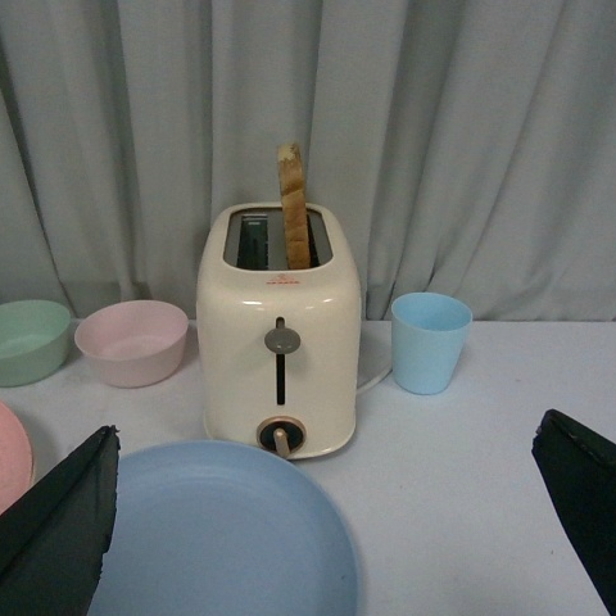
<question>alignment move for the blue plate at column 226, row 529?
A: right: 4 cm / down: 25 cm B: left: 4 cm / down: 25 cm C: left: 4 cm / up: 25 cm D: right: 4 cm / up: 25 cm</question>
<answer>B</answer>
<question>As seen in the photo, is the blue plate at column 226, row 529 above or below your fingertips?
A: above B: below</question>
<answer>B</answer>
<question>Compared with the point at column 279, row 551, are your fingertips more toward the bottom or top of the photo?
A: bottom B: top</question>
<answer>B</answer>
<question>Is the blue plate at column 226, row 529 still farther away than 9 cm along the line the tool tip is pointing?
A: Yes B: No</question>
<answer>A</answer>
